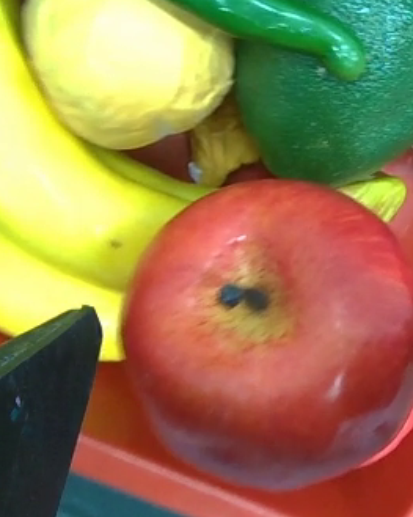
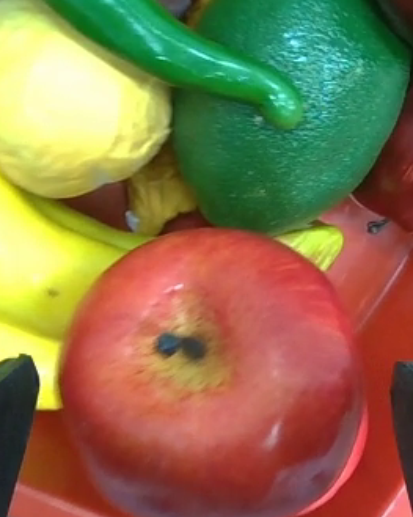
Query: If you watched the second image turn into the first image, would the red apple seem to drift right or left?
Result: right
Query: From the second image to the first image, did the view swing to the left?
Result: yes
